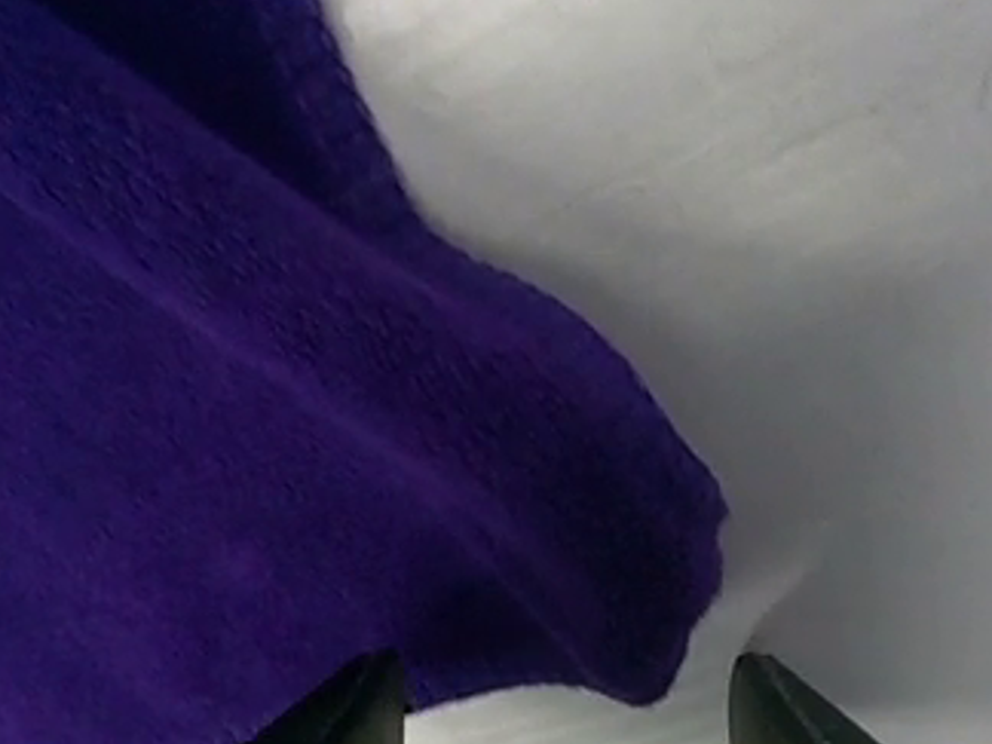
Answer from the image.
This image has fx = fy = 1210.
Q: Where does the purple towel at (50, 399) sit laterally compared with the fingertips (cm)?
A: 6.4 to the left
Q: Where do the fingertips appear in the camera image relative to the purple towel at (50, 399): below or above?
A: below
